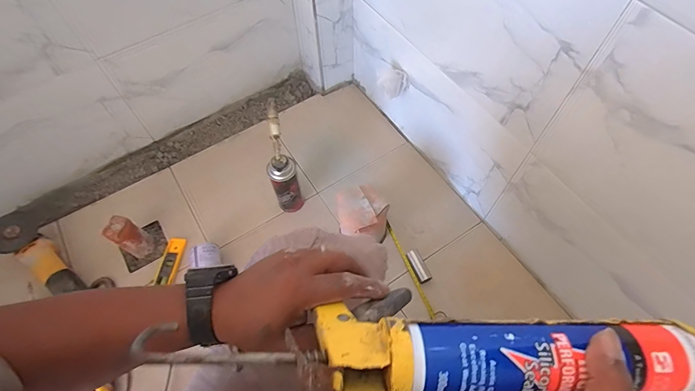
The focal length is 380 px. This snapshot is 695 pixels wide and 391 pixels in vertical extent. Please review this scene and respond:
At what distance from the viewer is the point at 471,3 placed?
0.974 meters

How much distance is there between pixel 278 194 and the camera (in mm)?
918

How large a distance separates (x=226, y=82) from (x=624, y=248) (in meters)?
1.019

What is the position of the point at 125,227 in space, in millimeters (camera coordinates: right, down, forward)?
(-495, 72, 854)

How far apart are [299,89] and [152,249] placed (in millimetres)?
654

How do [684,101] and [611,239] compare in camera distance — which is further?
[611,239]

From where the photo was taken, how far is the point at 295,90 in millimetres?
1254

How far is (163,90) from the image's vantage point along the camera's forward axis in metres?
1.008

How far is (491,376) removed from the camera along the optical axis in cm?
25.4

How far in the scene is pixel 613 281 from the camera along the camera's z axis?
68.0 centimetres

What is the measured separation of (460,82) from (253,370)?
63.4cm

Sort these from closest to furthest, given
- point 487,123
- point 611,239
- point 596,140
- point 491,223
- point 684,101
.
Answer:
point 684,101, point 596,140, point 611,239, point 487,123, point 491,223

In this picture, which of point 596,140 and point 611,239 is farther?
point 611,239

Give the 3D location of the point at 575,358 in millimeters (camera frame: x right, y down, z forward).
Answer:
(156, 112, 262)

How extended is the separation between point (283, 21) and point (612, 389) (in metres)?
1.059

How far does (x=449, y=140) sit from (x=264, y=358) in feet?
2.500

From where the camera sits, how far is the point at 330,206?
1004 mm

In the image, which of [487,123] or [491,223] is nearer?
[487,123]

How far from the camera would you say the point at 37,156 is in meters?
0.961

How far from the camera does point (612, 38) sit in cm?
47.7

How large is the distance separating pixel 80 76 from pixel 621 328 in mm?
1052

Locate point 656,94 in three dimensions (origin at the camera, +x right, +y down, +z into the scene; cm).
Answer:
(37.5, -12.2, 46.5)

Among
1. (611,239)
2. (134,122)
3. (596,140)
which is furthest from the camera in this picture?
(134,122)
